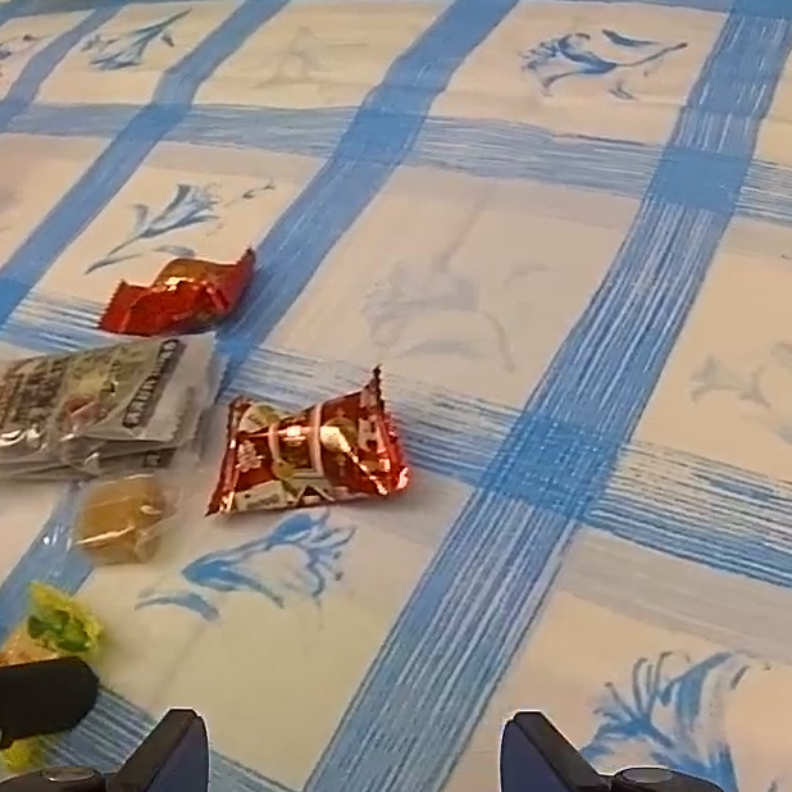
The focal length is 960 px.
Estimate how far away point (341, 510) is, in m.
0.245
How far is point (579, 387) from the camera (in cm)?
24.2
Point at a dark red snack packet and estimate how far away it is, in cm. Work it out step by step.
Location: (331, 453)
Endpoints: (222, 466), (397, 430)
Apparent span = √((397 - 222)² + (466 - 430)²) = 179 px
True span ≈ 4.7 cm
Depth = focal length × true span / apparent span = 960 × 4.7 / 179 = 25.2 cm
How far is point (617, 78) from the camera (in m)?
0.306
